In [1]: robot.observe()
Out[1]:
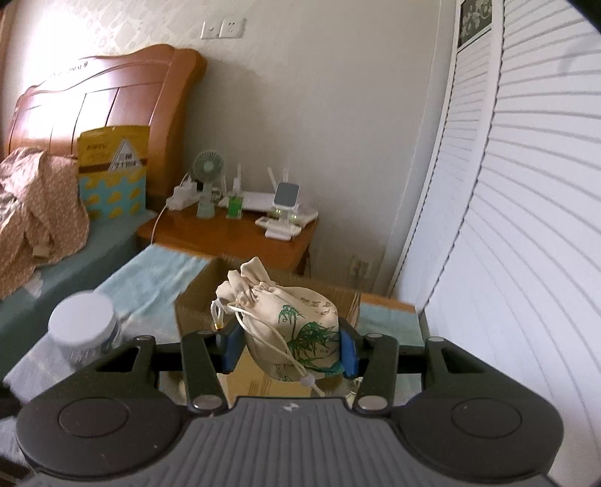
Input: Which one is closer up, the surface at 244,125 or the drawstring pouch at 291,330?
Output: drawstring pouch at 291,330
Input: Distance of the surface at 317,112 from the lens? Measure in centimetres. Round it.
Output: 85
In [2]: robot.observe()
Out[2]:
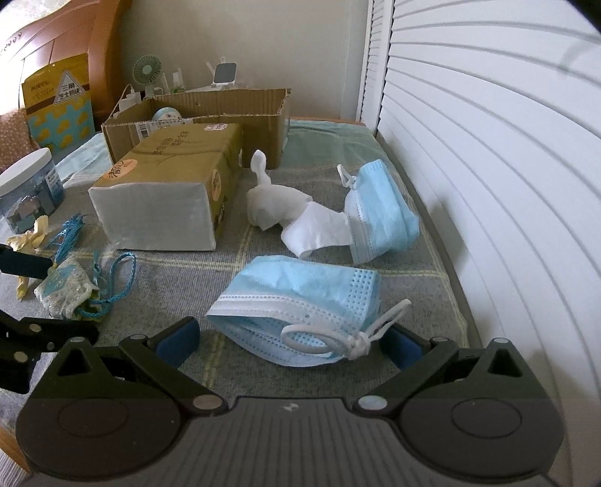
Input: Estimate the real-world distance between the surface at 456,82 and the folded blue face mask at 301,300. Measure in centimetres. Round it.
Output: 24
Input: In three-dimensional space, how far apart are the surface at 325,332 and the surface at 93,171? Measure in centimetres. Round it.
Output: 40
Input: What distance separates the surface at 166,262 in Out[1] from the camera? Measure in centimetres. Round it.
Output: 51
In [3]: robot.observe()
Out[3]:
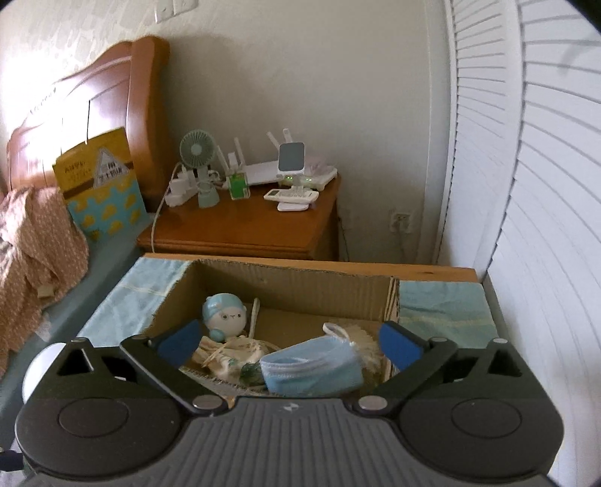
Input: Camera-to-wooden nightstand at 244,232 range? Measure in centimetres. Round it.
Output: 60
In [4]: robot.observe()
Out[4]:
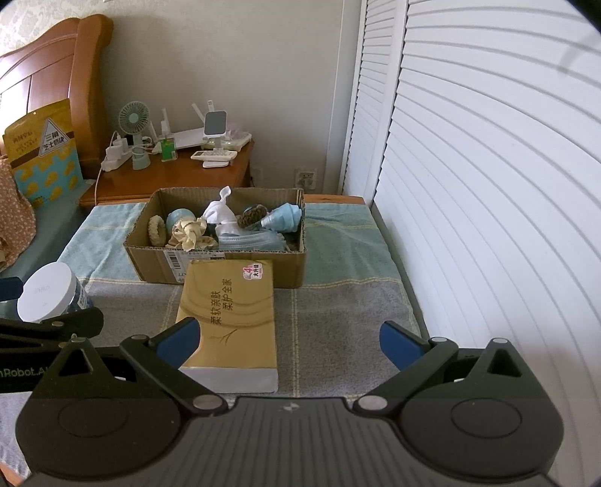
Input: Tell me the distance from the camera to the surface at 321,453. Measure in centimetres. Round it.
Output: 4
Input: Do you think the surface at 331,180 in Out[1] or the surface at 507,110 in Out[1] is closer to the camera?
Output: surface at 507,110 in Out[1]
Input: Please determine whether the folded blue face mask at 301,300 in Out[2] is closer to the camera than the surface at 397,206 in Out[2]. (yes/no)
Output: yes
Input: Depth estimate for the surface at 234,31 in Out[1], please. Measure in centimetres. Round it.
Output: 75
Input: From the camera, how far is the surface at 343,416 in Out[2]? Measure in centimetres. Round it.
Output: 5
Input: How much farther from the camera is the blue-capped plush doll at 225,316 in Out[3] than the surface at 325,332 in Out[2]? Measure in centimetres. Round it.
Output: 16
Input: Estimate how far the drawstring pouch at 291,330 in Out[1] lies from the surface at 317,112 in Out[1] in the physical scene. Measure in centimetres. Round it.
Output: 90
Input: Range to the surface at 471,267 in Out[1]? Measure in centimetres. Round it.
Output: 36
